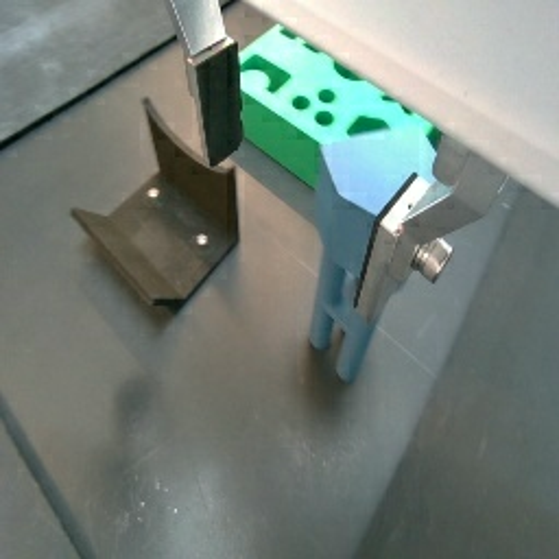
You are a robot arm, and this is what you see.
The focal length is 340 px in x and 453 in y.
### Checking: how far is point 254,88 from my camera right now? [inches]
15.2in

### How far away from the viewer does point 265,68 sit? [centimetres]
42.3cm

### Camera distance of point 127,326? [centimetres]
30.7cm

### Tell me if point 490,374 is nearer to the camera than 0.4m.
Yes

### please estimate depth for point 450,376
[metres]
0.277m

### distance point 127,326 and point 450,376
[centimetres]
28.0cm

